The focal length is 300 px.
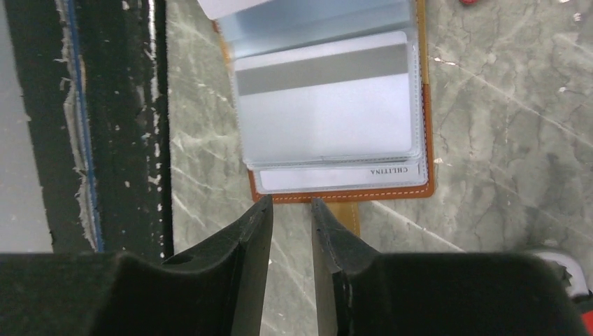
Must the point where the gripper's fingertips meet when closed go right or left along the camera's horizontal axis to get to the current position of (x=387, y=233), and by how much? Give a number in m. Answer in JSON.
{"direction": "right", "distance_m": 0.054}

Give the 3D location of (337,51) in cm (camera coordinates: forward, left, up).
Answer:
(14.1, -1.7, 5.4)

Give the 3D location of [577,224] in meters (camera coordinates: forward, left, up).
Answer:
(0.144, -0.132, -0.028)

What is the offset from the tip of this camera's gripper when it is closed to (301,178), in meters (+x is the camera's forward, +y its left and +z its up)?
(0.015, -0.006, 0.012)

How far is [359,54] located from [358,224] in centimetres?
9.2

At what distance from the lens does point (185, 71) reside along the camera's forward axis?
18.2 cm

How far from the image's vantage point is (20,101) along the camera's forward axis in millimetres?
223

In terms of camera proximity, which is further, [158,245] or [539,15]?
[158,245]

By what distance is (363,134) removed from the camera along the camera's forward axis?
149 millimetres

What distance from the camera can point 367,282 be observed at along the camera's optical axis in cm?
3.9

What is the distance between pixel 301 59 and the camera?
147mm

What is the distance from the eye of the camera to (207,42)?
0.173 metres

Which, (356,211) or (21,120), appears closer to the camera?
(356,211)

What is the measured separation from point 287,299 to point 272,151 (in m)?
0.109

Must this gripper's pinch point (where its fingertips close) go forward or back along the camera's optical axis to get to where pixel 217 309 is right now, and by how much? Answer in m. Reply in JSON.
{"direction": "back", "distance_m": 0.091}

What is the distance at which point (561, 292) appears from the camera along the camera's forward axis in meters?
0.031

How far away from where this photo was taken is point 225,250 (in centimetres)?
8.1

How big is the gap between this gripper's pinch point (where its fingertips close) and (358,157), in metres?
0.042

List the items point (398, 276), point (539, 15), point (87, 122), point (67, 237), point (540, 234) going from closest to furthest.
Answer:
1. point (398, 276)
2. point (539, 15)
3. point (540, 234)
4. point (87, 122)
5. point (67, 237)

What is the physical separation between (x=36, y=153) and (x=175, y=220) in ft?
0.415

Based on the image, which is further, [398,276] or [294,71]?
[294,71]

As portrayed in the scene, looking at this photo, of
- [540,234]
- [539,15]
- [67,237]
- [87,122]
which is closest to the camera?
[539,15]

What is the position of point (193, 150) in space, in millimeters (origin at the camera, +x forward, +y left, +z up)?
(196, 70, 11)

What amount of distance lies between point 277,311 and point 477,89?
0.185m

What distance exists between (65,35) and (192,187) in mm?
127

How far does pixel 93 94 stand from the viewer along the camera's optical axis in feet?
0.677
